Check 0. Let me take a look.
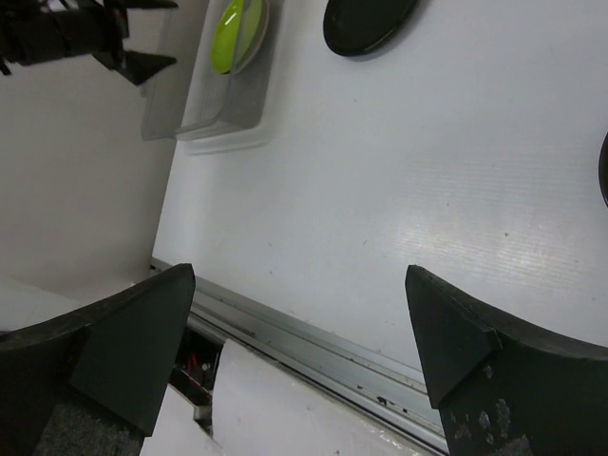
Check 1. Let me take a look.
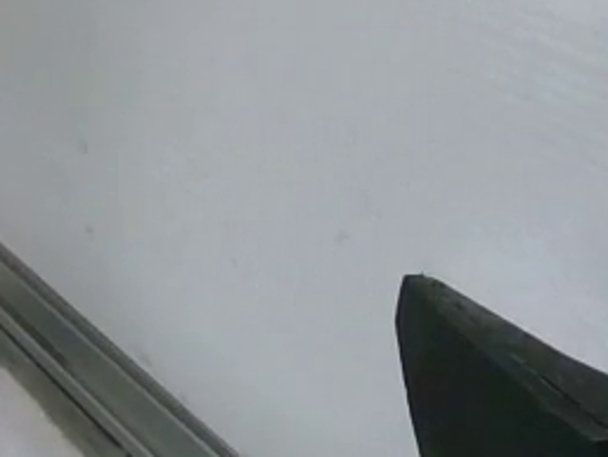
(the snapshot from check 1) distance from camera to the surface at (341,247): 32.7 centimeters
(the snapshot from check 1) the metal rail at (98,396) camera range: 46.1 centimeters
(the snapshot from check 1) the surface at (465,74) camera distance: 28.3 centimeters
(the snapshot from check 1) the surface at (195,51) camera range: 36.7 centimeters
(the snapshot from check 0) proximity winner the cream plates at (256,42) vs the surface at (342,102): the surface at (342,102)
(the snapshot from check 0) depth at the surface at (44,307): 46.1 centimeters
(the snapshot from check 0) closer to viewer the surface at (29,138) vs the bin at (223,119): the bin at (223,119)
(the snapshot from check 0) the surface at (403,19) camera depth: 42.0 centimeters
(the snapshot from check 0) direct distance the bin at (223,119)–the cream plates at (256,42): 15.3 centimeters
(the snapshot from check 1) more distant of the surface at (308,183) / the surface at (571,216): the surface at (308,183)
